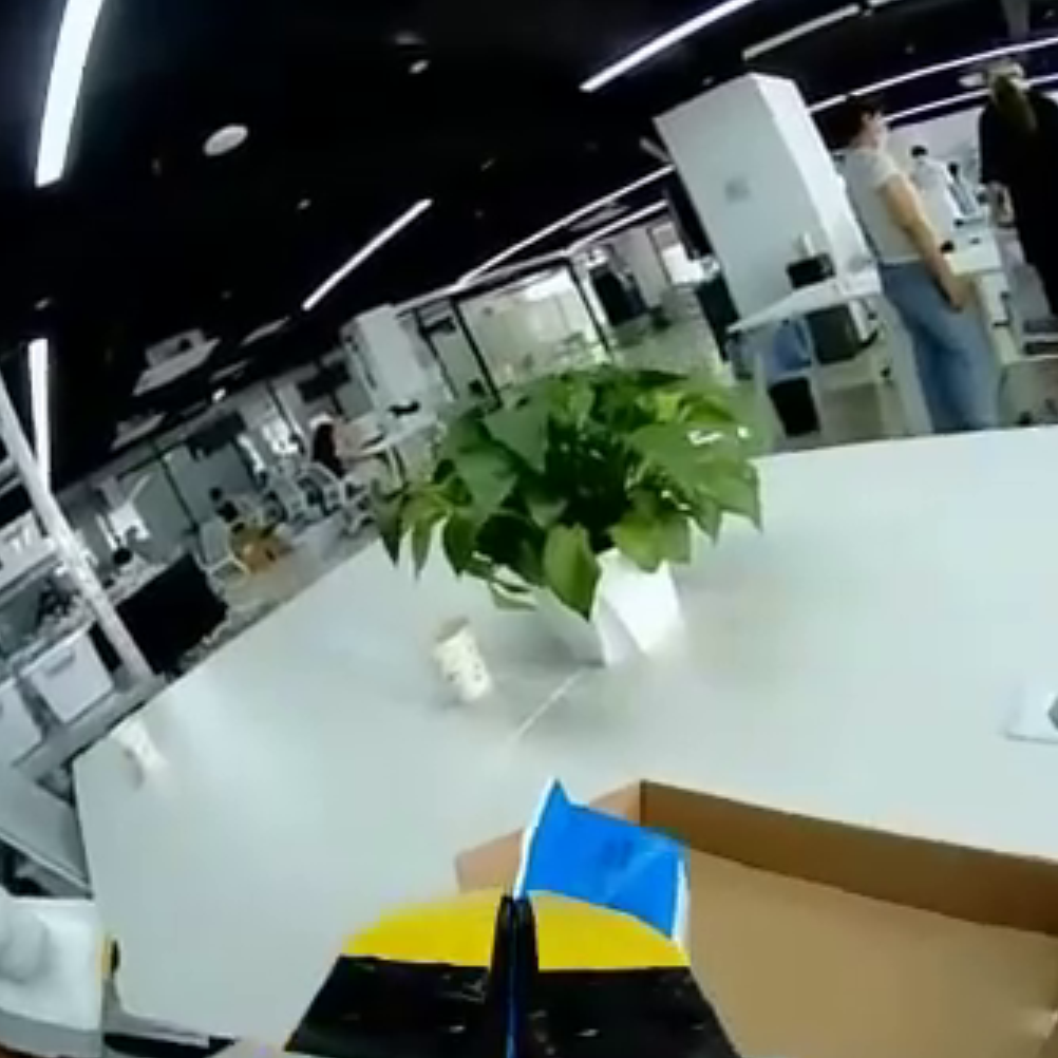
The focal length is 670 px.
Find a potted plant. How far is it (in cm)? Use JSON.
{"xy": [568, 492], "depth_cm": 60.5}
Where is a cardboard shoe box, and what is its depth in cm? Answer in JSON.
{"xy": [891, 964], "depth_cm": 25.6}
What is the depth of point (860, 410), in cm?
355.5
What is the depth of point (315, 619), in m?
1.420
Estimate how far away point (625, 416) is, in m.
0.601
